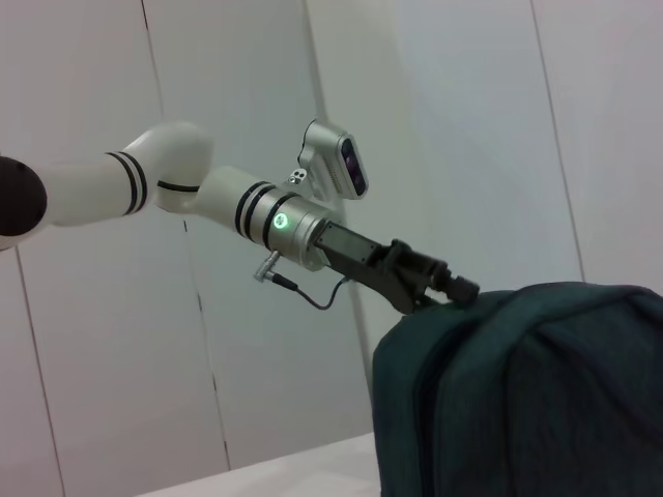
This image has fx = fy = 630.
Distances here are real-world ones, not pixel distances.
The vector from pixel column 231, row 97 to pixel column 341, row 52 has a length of 0.3 meters.
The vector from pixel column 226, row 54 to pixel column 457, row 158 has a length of 0.7 meters.
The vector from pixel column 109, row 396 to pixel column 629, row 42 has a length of 1.2 meters.
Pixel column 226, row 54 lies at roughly 1.4 meters from the camera.
